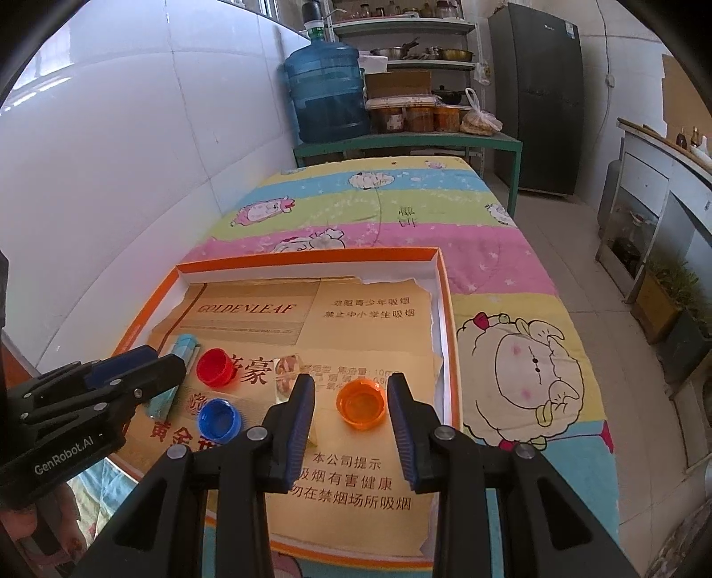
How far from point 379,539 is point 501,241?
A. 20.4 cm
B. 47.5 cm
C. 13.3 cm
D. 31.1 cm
D.
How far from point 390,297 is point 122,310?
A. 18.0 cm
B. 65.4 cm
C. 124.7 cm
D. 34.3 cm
D.
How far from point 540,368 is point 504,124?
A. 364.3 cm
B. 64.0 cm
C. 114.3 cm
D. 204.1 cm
D.
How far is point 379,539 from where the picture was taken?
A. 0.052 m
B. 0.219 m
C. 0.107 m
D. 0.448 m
C.
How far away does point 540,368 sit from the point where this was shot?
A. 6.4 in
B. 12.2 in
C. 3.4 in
A.
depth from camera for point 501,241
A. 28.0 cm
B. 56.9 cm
A.
